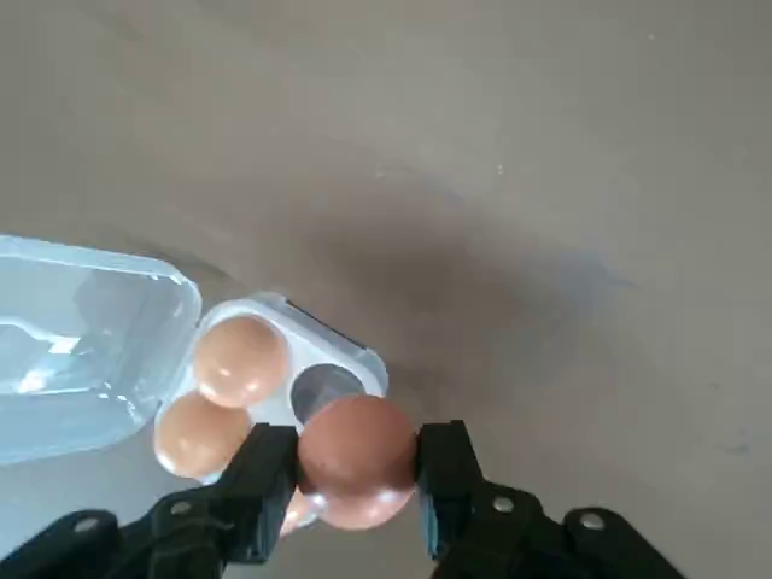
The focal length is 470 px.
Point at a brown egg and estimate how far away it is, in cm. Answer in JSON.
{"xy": [357, 449], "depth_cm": 12.6}
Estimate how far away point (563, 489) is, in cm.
26.1
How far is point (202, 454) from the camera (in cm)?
22.2
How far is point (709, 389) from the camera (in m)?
0.240
